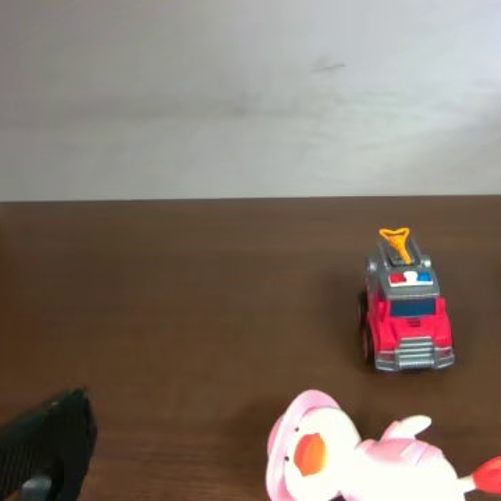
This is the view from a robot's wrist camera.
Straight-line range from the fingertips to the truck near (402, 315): 10 in.
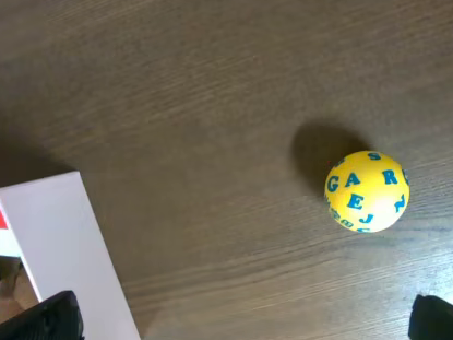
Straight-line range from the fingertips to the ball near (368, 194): 7 in.
